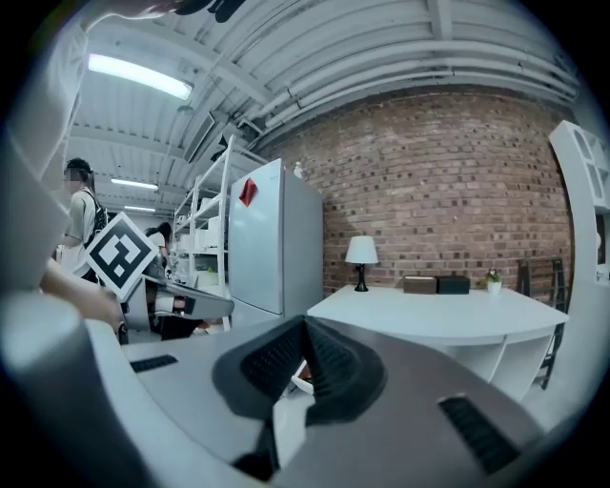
deeper of the desk at x=430, y=310 and the spot at x=179, y=170 ... spot at x=179, y=170
distance from the spot at x=179, y=170 to the desk at x=430, y=310 (centimetres) ... 488.0
the spot at x=355, y=294 range from camera (centimetres) ... 85.2
viewer distance to the spot at x=261, y=148 (centimetres) ... 191.0
direct distance the spot at x=261, y=148–the spot at x=220, y=261 (centimetres) ... 185.2
the spot at x=411, y=189 range from camera (centimetres) ... 87.0
Euclidean the spot at x=411, y=189–the spot at x=321, y=214 (centimetres) ... 72.0
